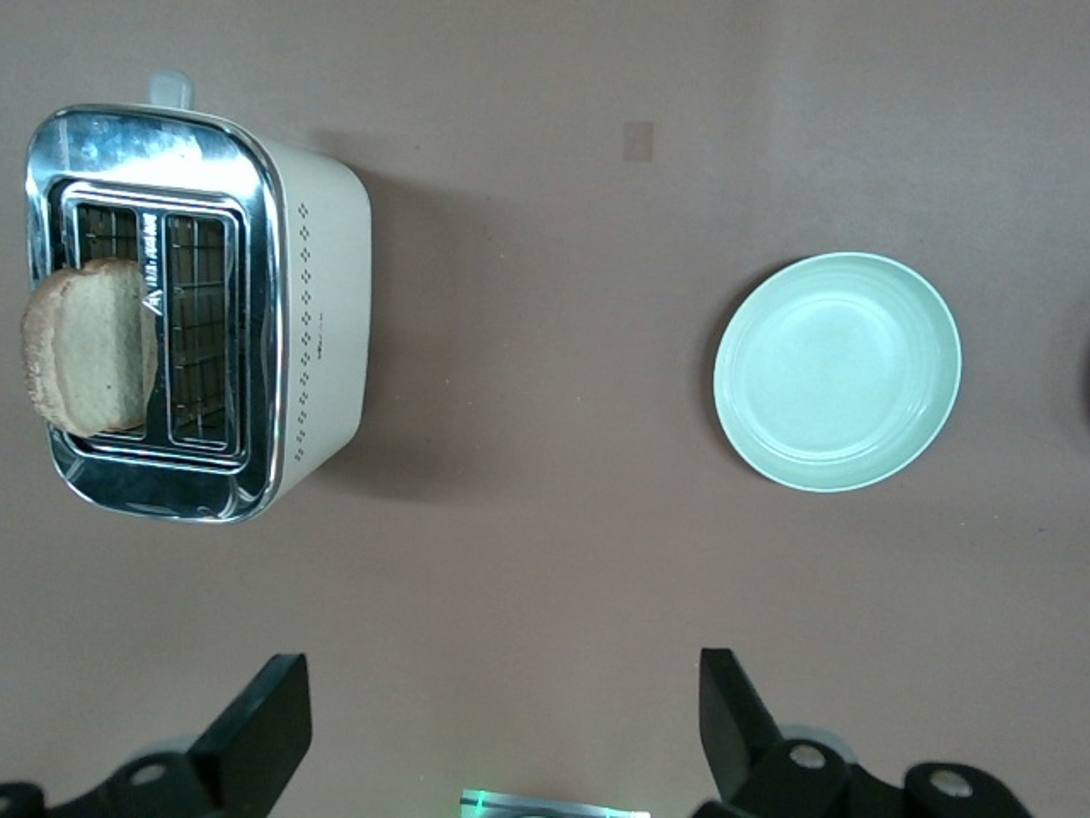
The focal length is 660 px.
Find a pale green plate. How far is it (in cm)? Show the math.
Location: (838, 362)
Opposite edges: (747, 461), (925, 283)
Span in pixels = √((925 - 747)² + (461 - 283)²) = 252 px
Actual span ≈ 19.8 cm
Depth = focal length · actual span / span in pixels = 660 · 19.8 / 252 = 51.9 cm
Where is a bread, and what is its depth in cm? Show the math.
Location: (89, 331)
Opposite edges: (80, 270), (101, 432)
Span in pixels = √((101 - 80)² + (432 - 270)²) = 163 px
Actual span ≈ 9.5 cm
Depth = focal length · actual span / span in pixels = 660 · 9.5 / 163 = 38.5 cm
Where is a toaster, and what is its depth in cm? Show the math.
Location: (244, 229)
Opposite edges: (198, 113), (198, 520)
Span in pixels = 520 - 113 = 407 px
Actual span ≈ 24.4 cm
Depth = focal length · actual span / span in pixels = 660 · 24.4 / 407 = 39.6 cm
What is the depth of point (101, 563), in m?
0.64
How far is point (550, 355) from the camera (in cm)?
56.6
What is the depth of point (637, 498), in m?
0.59
